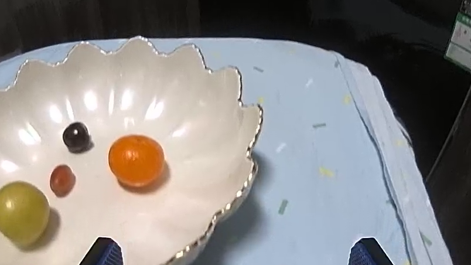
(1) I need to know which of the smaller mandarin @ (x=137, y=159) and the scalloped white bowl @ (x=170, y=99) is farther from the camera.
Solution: the scalloped white bowl
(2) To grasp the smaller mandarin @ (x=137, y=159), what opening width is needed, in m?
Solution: 0.045 m
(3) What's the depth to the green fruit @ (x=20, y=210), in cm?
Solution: 22.0 cm
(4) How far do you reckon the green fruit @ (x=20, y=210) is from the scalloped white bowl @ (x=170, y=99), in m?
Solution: 0.178 m
